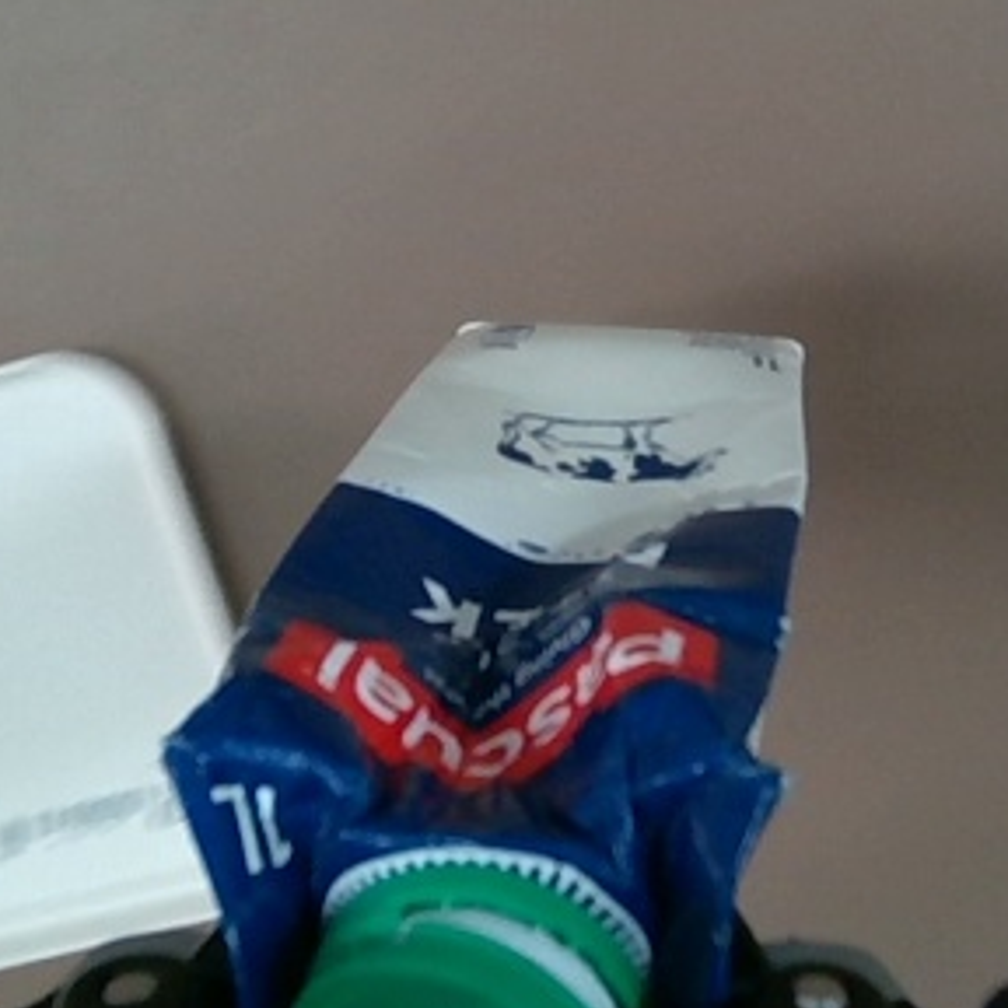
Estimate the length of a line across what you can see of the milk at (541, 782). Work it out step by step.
True size: about 5.9 cm
Edge pixels: (165, 752), (779, 801)
Apparent size = sqrt((779 - 165)^2 + (801 - 752)^2) = 616 px
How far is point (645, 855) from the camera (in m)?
0.131
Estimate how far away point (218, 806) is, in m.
0.126
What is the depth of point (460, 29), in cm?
44.4
